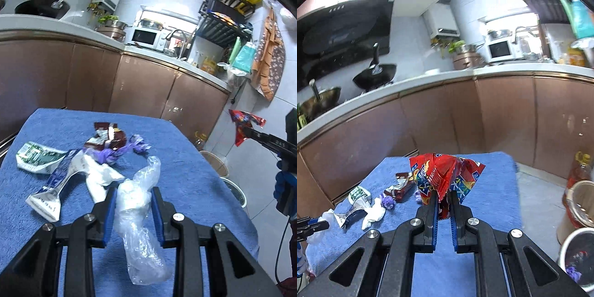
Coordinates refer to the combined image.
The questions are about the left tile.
the camera and point column 91, row 46 less than 26 cm apart? Format: JSON

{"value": false}

Hey, which is nearer the camera, the flattened blue-and-white printed carton strip at column 56, row 182 or the dark brown foil snack wrapper at column 108, row 137? Format: JSON

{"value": "flattened blue-and-white printed carton strip"}

How far does the green-and-white torn paper packet at column 37, row 158 lie from the point of view of this shot (centimetres)? Format: JSON

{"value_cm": 22.4}

Which one's further back, point column 96, row 42 or the table at column 193, row 182? Format: JSON

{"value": "point column 96, row 42"}

Please identify which of point column 162, row 116 and point column 65, row 144 is nearest the camera. Format: JSON

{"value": "point column 65, row 144"}

I want to know how far point column 138, row 74 is from the camera. Give it in centimetres. Format: JSON

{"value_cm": 98.5}

